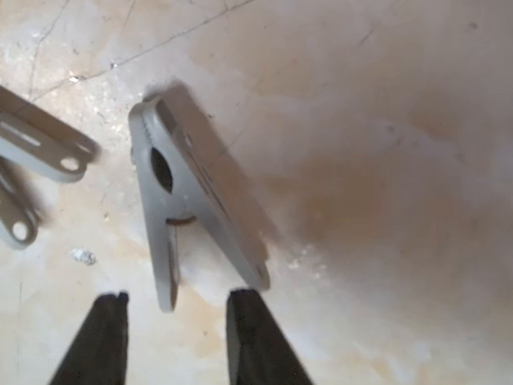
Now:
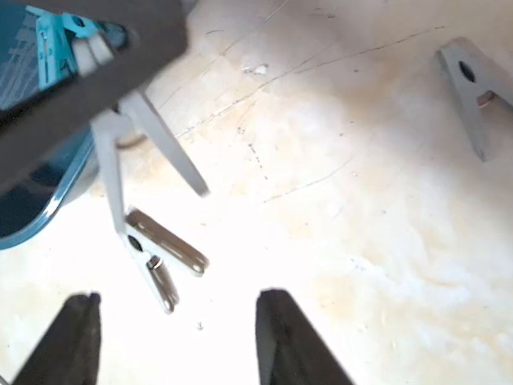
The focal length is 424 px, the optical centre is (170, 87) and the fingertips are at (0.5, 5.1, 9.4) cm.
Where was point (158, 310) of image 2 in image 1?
[2, 235]
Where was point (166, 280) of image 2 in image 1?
[19, 187]
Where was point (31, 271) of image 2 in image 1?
out of view
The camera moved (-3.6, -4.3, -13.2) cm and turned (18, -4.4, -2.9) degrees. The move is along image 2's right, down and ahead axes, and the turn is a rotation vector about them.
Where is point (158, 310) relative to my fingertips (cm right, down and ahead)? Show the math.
In image 1: (2, 235)
Lens distortion: small
Without the rotation = (2, 235) rotated by (-18, 4.4, 2.9) degrees = (1, 391)
Shift in x = 1 - 158 = -157 px
Pixels from centre = 1 - 170 = -169 px
Depth = (focal length * move right - pixels from centre * move ahead) / shift = (424 * (-3.6) - (-169) * (-13.2)) / (-157) = (-1526.4 - 2230.8) / (-157) = -3757.2 / (-157) = 23.9 cm
Right of the camera ~ -0.7 cm
Down from the camera ~ 11.8 cm
Offset = (right, down, depth) - fingertips = (-0.7, 11.8, 23.9) - (0.5, 5.1, 9.4) = (-1.2, 6.7, 14.5) cm
Between the fingers? no
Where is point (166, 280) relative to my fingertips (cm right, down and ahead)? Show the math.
In image 1: (19, 187)
Lens distortion: small
Without the rotation = (19, 187) rotated by (-18, 4.4, 2.9) degrees = (29, 331)
Shift in x = 29 - 166 = -137 px
Pixels from centre = 29 - 170 = -141 px
Depth = (focal length * move right - pixels from centre * move ahead) / shift = (424 * (-3.6) - (-141) * (-13.2)) / (-137) = (-1526.4 - 1861.2) / (-137) = -3387.6 / (-137) = 24.7 cm
Right of the camera ~ -0.2 cm
Down from the camera ~ 10.5 cm
Offset = (right, down, depth) - fingertips = (-0.2, 10.5, 24.7) - (0.5, 5.1, 9.4) = (-0.7, 5.4, 15.3) cm
Between the fingers? no
